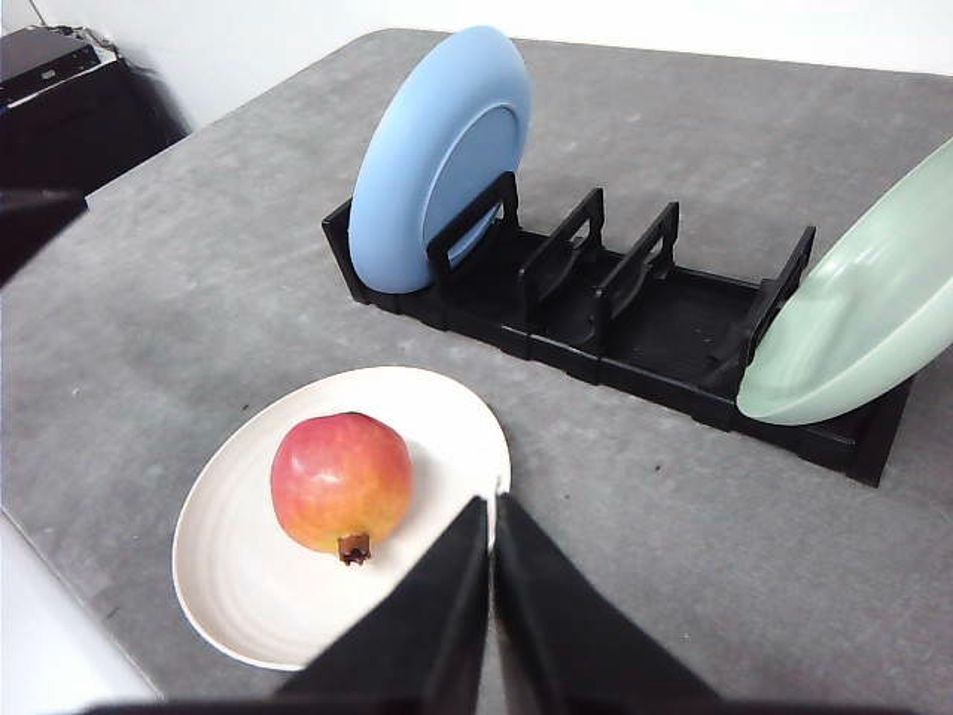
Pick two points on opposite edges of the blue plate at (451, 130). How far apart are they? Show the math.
Physical size ≈ 18.1 cm
Opposite edges: (354, 264), (516, 51)
Apparent size = sqrt((516 - 354)^2 + (264 - 51)^2) = 268 px
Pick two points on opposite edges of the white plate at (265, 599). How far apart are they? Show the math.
Physical size ≈ 20.2 cm
Opposite edges: (182, 607), (482, 402)
Apparent size = sqrt((482 - 182)^2 + (607 - 402)^2) = 363 px
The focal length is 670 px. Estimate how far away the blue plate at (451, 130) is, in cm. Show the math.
Depth = focal length * physical size / apparent size = 670 * 18.1 / 268 = 45.3 cm
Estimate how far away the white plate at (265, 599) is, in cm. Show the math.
Depth = focal length * physical size / apparent size = 670 * 20.2 / 363 = 37.3 cm
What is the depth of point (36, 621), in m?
0.40
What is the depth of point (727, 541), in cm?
35.6
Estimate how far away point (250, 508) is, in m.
0.42
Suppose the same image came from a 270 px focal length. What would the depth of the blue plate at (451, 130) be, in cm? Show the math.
Depth = focal length * physical size / apparent size = 270 * 18.1 / 268 = 18.2 cm
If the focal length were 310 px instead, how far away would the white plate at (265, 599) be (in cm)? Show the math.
Depth = focal length * physical size / apparent size = 310 * 20.2 / 363 = 17.3 cm
